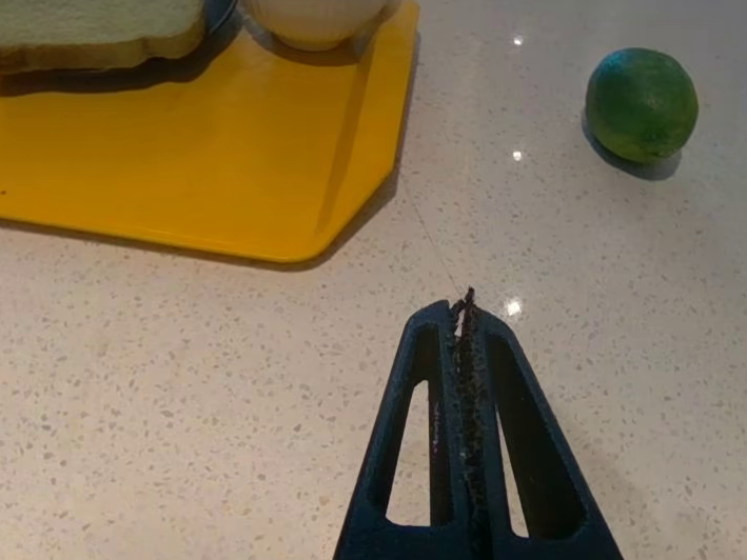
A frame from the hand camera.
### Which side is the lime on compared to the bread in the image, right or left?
right

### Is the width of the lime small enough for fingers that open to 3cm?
No.

